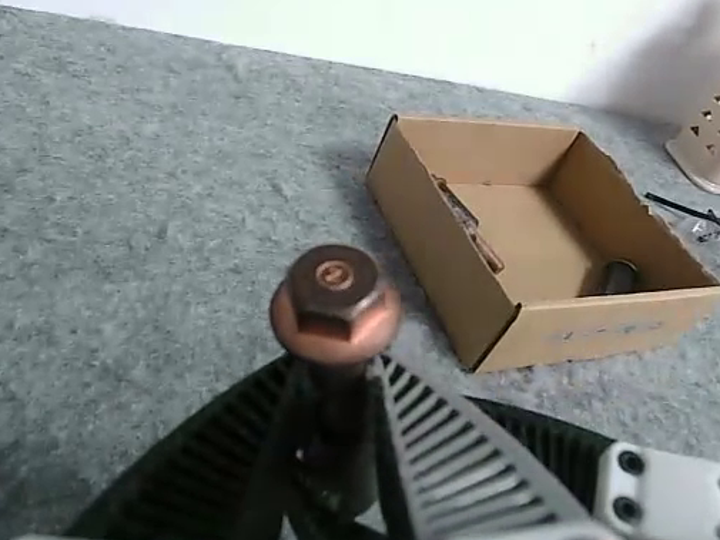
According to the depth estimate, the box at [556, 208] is 464 millimetres from the camera.
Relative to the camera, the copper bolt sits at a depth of 102 millimetres.
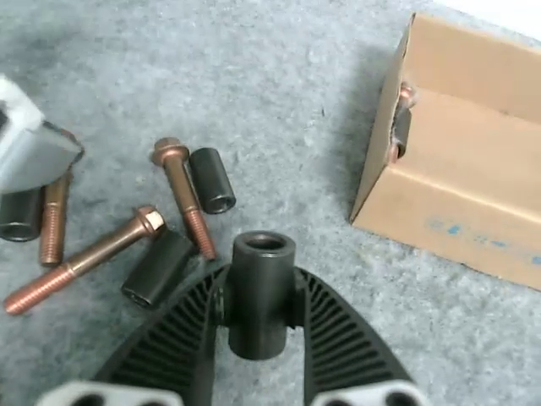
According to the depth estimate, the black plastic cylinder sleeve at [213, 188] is 202 millimetres from the camera.
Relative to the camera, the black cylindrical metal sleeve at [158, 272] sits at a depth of 175 millimetres.
